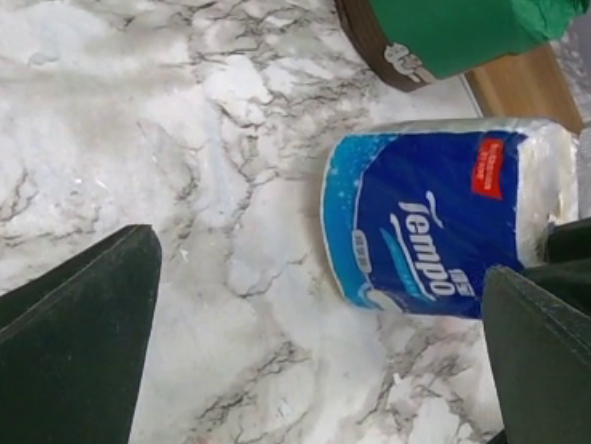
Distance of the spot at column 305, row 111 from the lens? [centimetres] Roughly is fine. 37 centimetres.
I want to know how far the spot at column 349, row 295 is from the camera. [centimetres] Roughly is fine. 36 centimetres.
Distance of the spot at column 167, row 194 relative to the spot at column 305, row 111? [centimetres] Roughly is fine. 11 centimetres.
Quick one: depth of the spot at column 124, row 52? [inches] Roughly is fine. 12 inches.
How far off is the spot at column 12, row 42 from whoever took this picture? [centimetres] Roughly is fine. 26 centimetres.
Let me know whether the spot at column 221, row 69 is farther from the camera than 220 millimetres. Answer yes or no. Yes.
